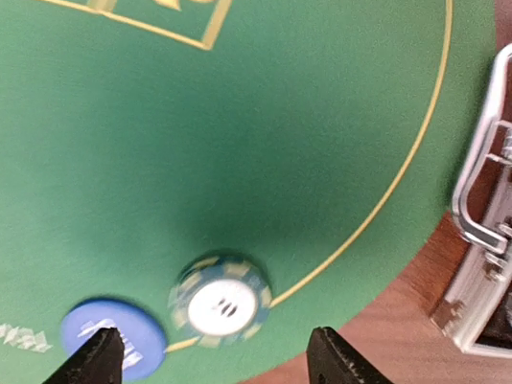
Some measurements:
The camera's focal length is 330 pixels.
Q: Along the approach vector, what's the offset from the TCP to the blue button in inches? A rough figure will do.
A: 1 inch
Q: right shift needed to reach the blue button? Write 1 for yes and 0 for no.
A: 0
